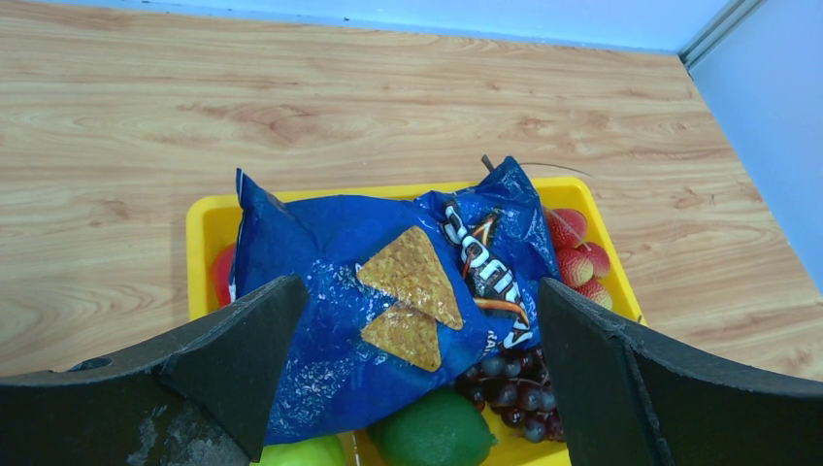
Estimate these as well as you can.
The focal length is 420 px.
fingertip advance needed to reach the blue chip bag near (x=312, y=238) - 3.3 inches
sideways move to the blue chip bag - left 2.6 inches
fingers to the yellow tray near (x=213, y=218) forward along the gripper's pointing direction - 5.1 inches
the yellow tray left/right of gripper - left
